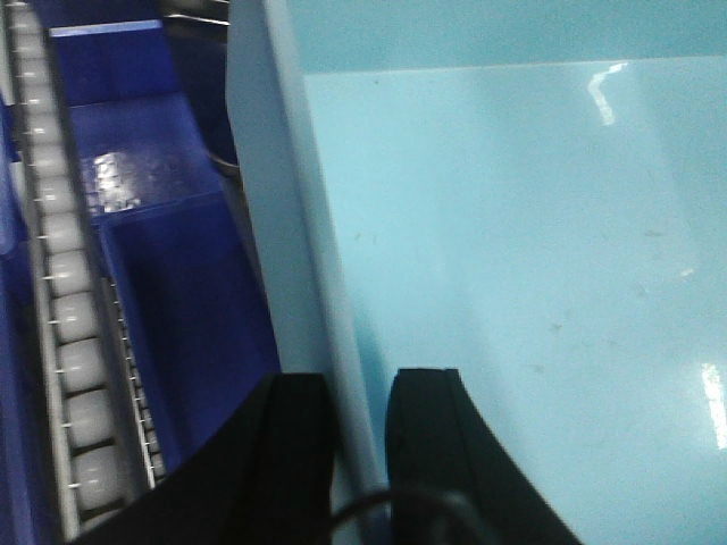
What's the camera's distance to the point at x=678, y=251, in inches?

9 inches

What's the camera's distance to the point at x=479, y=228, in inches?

8 inches

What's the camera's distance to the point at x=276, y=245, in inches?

6 inches

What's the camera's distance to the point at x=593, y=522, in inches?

7 inches

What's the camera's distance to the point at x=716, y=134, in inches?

10 inches

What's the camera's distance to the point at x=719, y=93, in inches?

11 inches

